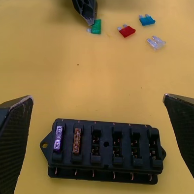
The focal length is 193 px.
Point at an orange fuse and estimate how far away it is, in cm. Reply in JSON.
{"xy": [77, 139], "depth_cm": 15.1}
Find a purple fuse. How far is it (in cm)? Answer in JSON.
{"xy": [58, 139], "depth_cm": 14.7}
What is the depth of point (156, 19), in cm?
26.2
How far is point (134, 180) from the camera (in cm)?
15.5
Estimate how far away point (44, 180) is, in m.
0.166
